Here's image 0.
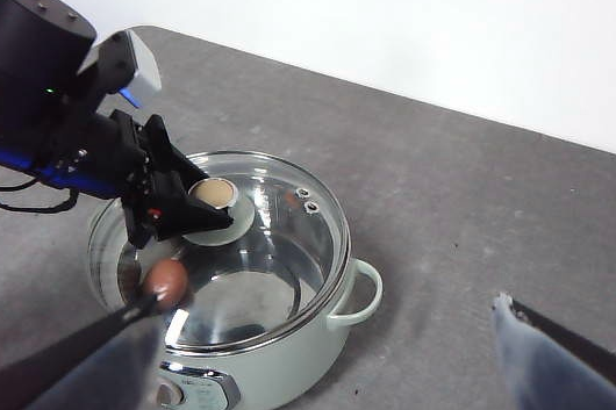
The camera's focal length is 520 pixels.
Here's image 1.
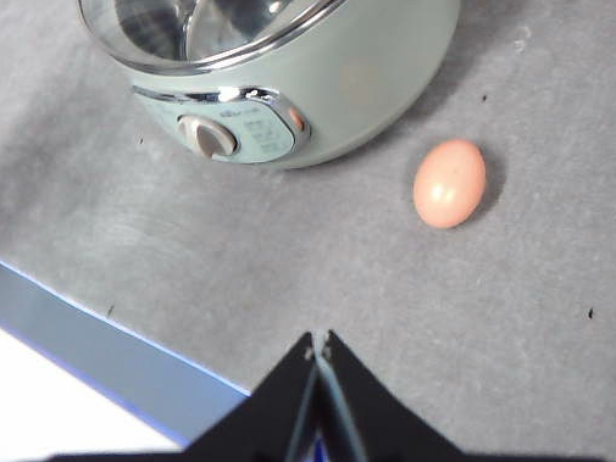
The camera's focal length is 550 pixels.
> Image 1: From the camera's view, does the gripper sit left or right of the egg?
left
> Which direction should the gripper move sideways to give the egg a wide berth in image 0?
right
